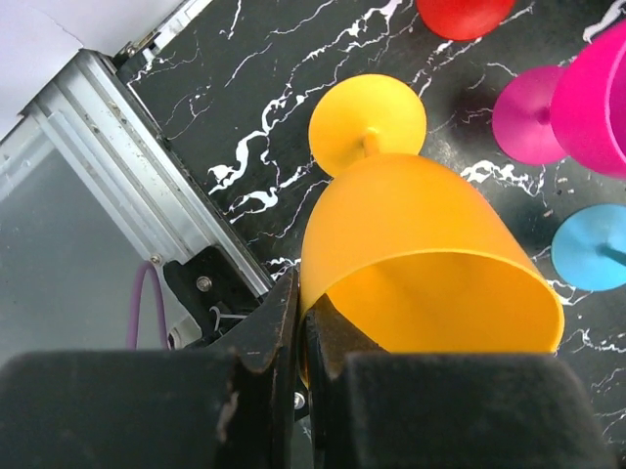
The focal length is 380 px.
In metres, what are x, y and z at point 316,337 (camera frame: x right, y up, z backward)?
(0.002, -0.023, -0.089)

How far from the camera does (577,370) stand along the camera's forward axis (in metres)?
0.340

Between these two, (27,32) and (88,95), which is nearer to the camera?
(27,32)

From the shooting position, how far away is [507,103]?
11.79 inches

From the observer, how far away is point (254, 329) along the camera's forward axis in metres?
0.093

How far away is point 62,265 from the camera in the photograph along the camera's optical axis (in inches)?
15.94

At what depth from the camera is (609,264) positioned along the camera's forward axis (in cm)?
31.2

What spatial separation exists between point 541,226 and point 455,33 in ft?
0.560

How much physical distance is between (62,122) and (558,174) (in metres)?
0.450

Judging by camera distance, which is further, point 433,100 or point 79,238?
point 79,238

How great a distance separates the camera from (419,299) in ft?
0.538

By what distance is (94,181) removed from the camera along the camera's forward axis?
1.237 ft

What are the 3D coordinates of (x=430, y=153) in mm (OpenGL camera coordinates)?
(104, 69, -319)

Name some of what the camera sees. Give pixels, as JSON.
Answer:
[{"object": "orange wine glass", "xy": [421, 245]}, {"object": "red glass", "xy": [465, 11]}]

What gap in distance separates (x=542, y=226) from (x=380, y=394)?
0.345 metres

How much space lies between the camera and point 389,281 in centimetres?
17.3

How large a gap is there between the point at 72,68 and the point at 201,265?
0.720 ft

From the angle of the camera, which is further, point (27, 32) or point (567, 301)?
point (567, 301)
